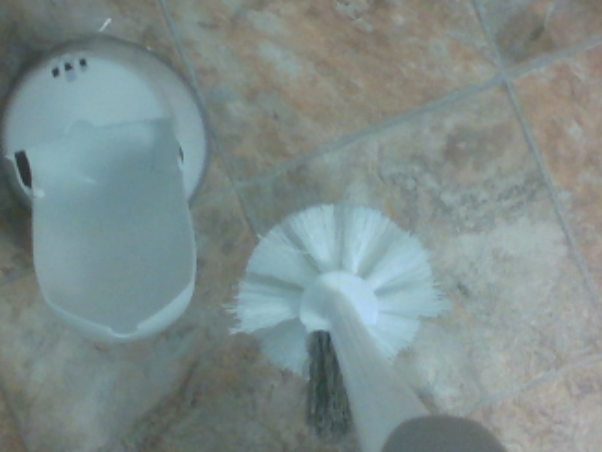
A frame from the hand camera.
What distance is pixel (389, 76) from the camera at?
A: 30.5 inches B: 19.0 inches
A
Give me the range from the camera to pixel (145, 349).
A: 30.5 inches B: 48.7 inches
A
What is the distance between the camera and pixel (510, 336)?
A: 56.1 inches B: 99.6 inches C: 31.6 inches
C
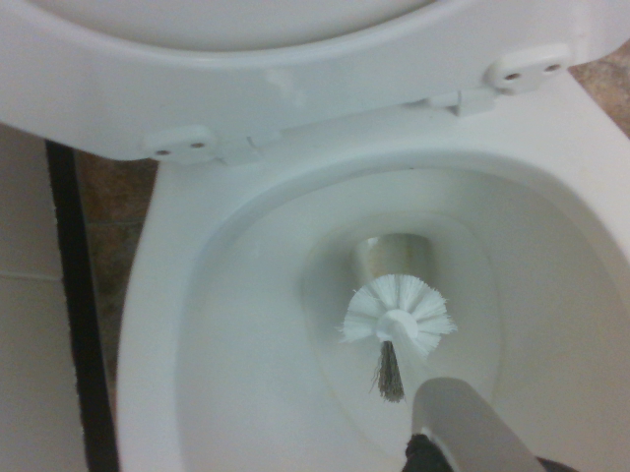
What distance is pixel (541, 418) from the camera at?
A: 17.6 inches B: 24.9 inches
A
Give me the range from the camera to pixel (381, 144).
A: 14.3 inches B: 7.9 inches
A
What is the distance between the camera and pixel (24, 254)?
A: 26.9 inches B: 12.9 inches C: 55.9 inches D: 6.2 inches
A
